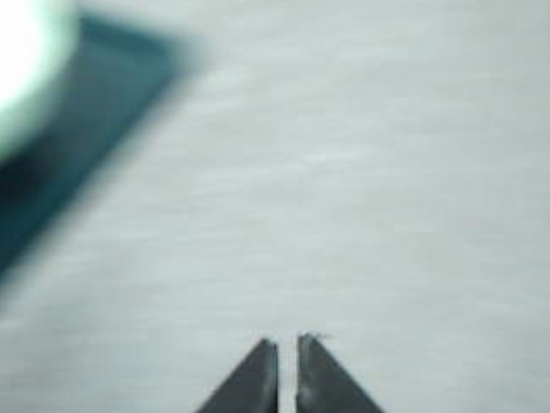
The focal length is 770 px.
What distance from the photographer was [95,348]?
0.955 feet

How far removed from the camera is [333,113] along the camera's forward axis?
40.3 cm

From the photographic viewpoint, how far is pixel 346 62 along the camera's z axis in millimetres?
437

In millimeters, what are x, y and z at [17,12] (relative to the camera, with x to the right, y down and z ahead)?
(-117, -88, 353)

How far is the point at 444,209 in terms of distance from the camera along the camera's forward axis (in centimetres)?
35.9

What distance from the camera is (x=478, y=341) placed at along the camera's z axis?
0.309m

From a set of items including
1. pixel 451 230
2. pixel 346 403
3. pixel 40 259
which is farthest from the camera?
pixel 451 230

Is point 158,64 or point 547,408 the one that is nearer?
point 547,408

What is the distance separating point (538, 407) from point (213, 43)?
0.260 meters

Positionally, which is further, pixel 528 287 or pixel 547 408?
pixel 528 287

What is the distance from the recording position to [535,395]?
0.293 meters

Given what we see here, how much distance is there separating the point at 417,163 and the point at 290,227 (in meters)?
0.080

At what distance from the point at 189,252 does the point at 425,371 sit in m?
0.107

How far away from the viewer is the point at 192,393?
0.282m

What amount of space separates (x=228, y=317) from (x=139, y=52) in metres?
0.179

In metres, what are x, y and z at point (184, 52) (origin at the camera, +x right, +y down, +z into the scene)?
(-0.050, -0.084, 0.420)

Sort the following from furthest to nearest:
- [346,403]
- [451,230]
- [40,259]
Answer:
[451,230]
[40,259]
[346,403]

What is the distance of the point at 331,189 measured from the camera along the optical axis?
0.363 m

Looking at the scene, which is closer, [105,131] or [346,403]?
[346,403]

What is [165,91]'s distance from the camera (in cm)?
39.3

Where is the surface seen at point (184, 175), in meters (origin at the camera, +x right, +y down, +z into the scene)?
(-0.042, -0.014, 0.361)

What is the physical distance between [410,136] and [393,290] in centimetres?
10.3

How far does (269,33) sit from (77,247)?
0.191 m
